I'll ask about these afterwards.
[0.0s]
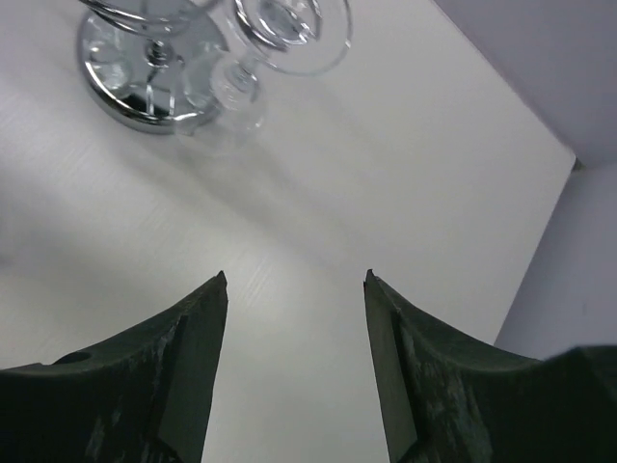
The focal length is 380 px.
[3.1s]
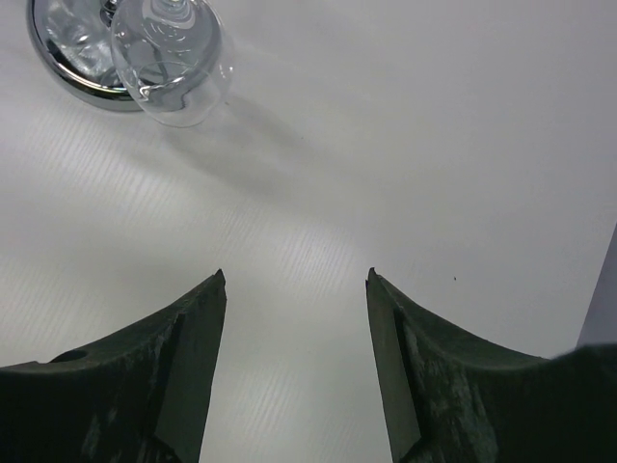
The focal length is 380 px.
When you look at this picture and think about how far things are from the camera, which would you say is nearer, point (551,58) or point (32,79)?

point (32,79)

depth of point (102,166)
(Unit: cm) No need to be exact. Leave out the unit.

32

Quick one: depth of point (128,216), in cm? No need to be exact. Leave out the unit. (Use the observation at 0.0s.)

36

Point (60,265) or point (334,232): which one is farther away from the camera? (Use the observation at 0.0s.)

point (334,232)

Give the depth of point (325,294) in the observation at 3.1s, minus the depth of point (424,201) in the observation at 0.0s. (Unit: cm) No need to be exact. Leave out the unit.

-15

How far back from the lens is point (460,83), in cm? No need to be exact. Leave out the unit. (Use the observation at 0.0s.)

54

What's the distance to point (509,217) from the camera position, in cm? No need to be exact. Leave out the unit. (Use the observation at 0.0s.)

55

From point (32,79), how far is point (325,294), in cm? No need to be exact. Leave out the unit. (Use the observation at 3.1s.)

31

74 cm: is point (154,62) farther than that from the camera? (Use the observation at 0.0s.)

No

